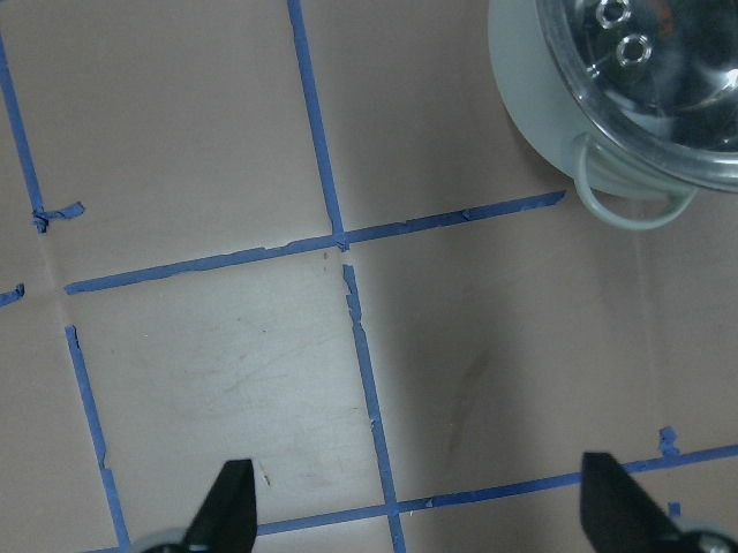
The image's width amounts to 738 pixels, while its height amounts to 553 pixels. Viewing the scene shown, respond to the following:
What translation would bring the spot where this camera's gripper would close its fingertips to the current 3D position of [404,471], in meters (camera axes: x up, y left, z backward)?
(-0.118, -0.015, -0.318)

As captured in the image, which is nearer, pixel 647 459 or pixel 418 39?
pixel 418 39

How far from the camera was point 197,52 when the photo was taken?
0.431 m

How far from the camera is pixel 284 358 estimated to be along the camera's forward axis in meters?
0.466

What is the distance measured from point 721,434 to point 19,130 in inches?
25.87

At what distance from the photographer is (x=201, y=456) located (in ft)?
1.573

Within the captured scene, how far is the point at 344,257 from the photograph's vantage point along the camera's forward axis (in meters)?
0.453

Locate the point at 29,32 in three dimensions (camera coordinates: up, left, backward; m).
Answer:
(0.198, 0.281, -0.431)

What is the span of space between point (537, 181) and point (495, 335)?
13.5 centimetres

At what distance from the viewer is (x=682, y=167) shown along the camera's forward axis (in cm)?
31.2

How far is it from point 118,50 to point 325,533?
1.491 feet

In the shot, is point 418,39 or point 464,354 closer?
point 418,39

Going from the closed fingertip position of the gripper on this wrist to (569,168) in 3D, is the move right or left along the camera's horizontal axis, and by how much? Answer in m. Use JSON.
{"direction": "right", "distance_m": 0.126}

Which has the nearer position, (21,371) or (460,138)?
(460,138)

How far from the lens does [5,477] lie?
1.590 feet

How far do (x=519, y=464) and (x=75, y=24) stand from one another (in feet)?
1.733

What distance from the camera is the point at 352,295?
0.457m

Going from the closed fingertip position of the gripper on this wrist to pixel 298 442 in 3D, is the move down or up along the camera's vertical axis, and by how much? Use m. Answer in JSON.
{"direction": "down", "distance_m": 0.091}

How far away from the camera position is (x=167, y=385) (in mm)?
471

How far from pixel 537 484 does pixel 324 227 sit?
29.7 centimetres

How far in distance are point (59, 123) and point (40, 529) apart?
14.51 inches

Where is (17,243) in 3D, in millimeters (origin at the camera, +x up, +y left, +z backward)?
(27, 305, -455)

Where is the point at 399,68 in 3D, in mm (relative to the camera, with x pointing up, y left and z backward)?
(167, -21, -431)

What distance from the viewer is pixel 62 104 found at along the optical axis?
0.439 meters

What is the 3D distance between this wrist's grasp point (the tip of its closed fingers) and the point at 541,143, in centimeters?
29.2
